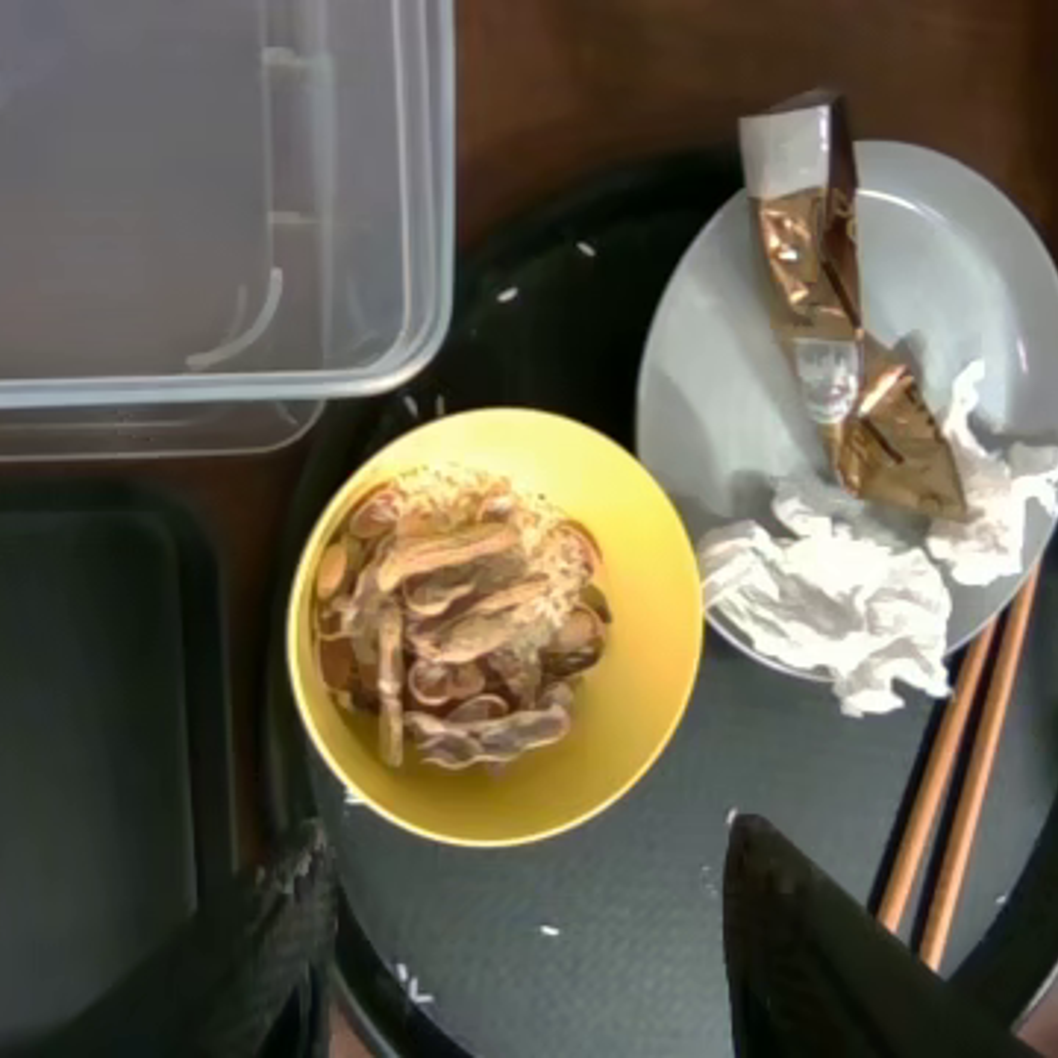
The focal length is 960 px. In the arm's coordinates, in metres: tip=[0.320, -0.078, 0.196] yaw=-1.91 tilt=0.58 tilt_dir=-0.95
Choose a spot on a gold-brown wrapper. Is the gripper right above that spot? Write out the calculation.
Gold-brown wrapper: at (830, 324)
Where the gripper would land: (308, 664)
Error right in the image ≈ 0.160 m
Error up in the image ≈ 0.103 m
Image right, in the arm's axes = (cos(yaw), sin(yaw)) = (cos(-1.91), sin(-1.91)) = (-0.333, -0.943)
Image up, in the arm's axes = (-sin(yaw), cos(yaw)) = (0.943, -0.333)
Move = error right × image right + error up × image up = 0.160 × (-0.333, -0.943) + 0.103 × (0.943, -0.333) = (0.044, -0.185) m
New position = tip + move = (0.320, -0.078) + (0.044, -0.185) = (0.364, -0.263) m
Distance to move = √(0.044² + (-0.185)²) = 0.190 m
Lined up (within 0.02 m)? 0.190 ≥ 0.02, so no
